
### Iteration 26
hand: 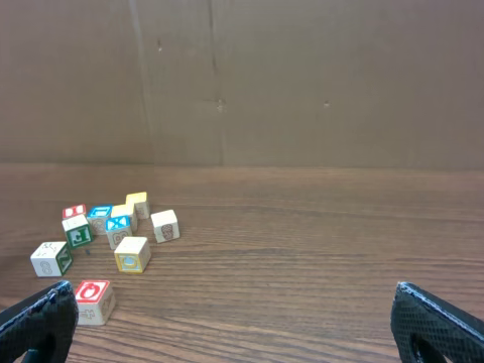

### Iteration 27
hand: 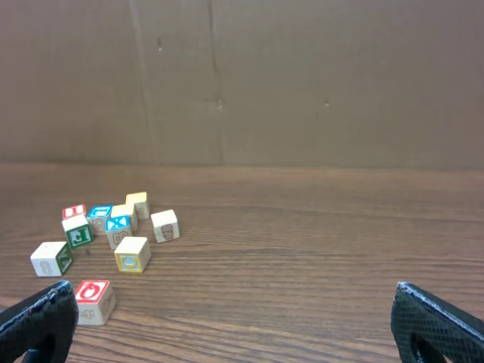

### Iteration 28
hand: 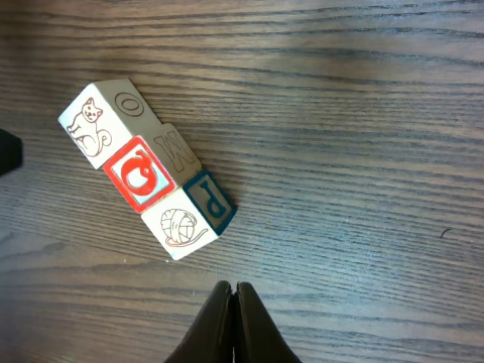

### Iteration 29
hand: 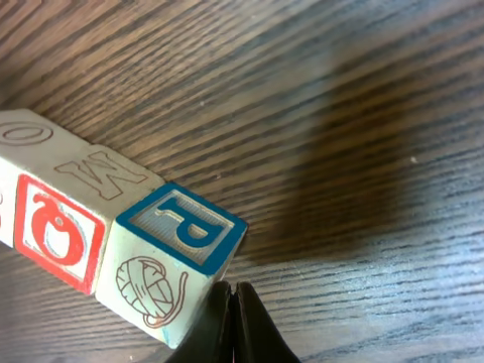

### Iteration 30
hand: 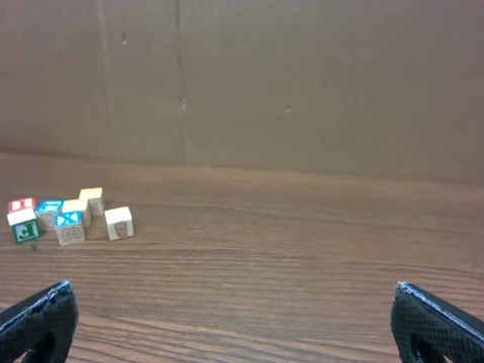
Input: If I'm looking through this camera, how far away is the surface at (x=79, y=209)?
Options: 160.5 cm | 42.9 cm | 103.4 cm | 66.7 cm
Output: 42.9 cm
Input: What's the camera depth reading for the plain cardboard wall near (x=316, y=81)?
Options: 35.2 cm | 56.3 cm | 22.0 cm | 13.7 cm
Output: 56.3 cm
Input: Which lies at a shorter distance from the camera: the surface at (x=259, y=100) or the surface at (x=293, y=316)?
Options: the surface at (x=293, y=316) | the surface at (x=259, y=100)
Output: the surface at (x=293, y=316)
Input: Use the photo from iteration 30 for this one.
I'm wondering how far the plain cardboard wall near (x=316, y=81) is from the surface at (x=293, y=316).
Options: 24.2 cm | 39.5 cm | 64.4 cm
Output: 39.5 cm
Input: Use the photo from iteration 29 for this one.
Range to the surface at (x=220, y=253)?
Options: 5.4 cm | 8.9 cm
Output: 8.9 cm
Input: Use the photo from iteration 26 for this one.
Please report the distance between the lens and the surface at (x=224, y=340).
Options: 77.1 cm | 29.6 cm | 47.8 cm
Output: 29.6 cm
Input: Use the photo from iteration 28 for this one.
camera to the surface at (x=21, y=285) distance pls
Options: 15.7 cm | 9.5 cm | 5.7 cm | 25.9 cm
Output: 25.9 cm
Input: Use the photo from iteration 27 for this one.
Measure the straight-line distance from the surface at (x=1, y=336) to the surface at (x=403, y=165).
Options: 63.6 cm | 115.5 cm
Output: 63.6 cm
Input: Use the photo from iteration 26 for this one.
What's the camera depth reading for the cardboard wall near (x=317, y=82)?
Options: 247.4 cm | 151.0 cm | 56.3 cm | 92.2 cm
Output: 56.3 cm
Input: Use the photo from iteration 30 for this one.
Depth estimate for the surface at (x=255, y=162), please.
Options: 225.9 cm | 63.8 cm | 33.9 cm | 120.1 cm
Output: 63.8 cm
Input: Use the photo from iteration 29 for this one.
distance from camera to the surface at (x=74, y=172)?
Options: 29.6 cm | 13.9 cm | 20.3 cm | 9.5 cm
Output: 9.5 cm
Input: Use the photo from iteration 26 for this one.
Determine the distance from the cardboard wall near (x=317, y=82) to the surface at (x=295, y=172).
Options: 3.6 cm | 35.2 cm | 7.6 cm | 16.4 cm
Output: 16.4 cm
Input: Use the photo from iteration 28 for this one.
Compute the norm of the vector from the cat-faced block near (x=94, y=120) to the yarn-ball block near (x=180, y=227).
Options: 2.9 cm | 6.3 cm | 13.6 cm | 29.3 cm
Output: 6.3 cm
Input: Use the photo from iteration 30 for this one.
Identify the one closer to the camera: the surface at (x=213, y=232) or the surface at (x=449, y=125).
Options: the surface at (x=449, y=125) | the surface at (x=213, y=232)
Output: the surface at (x=213, y=232)
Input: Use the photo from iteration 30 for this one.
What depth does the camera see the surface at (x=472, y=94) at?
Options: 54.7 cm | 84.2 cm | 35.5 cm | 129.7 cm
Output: 54.7 cm
